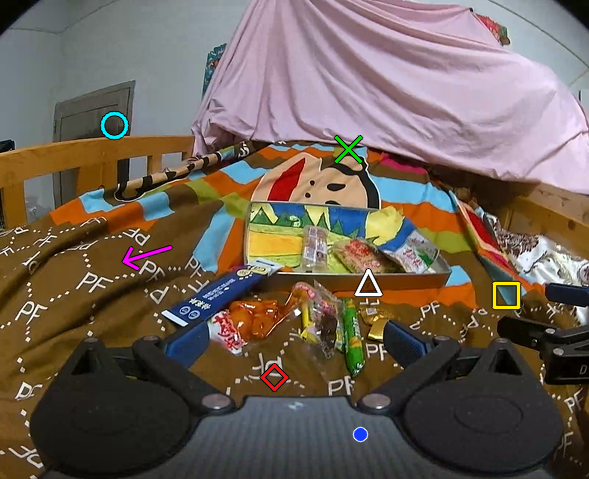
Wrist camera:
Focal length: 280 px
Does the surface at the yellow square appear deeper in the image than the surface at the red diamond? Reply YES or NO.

YES

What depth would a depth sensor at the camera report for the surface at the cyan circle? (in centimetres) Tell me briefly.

The surface at the cyan circle sits about 118.7 cm away.

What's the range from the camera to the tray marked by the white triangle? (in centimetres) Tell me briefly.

Roughly 39.5 cm from the viewpoint.

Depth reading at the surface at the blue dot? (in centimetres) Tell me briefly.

Approximately 4.8 cm.

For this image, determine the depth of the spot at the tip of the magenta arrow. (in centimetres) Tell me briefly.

Roughly 26.1 cm.

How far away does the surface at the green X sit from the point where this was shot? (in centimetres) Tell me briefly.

About 75.3 cm.

